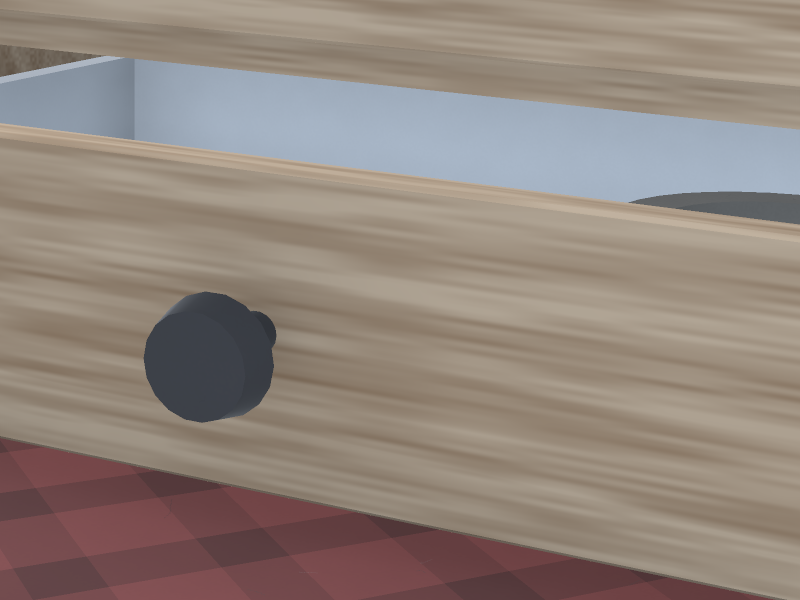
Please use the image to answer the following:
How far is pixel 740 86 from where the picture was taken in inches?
16.72

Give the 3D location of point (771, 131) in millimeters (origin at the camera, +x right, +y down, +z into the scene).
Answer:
(117, -53, 525)

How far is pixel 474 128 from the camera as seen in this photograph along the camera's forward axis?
56.3 centimetres

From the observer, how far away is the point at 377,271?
35.3 centimetres

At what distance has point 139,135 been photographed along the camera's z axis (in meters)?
0.615

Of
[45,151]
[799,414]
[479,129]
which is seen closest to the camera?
[799,414]

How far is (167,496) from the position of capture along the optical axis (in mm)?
404

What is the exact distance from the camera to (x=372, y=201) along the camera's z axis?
350 mm

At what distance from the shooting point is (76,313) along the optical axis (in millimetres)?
386

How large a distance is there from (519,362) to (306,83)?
0.856 feet

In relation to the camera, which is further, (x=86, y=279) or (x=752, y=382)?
(x=86, y=279)

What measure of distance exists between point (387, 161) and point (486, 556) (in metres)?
0.228

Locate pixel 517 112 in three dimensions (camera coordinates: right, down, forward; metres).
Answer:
(0.039, -0.063, 0.556)

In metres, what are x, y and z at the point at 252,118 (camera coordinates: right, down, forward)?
(-0.053, -0.065, 0.595)

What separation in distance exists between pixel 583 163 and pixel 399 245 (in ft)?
0.700

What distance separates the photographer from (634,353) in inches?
13.19

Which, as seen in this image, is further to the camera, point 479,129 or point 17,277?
point 479,129

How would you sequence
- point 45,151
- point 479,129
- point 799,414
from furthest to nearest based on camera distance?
point 479,129, point 45,151, point 799,414

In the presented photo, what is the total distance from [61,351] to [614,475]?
135mm

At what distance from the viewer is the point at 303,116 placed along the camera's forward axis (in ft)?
1.926

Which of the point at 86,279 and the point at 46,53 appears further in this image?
the point at 46,53

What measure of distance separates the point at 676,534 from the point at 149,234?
0.437ft
